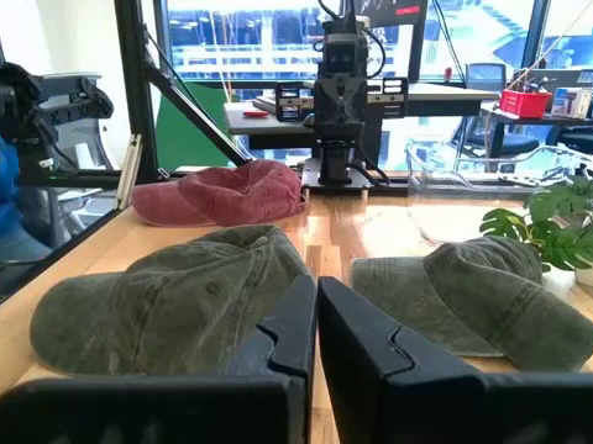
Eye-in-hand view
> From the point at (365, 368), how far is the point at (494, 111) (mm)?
~2856 mm.
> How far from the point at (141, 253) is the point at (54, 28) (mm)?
~2968 mm.
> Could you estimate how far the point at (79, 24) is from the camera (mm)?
~2707 mm.
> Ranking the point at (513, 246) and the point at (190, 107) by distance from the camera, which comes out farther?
The point at (190, 107).
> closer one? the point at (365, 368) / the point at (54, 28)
The point at (365, 368).
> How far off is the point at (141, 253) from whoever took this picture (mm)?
~537 mm.
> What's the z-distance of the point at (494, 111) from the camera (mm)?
~2545 mm.
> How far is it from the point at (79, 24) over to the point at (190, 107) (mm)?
~2624 mm.
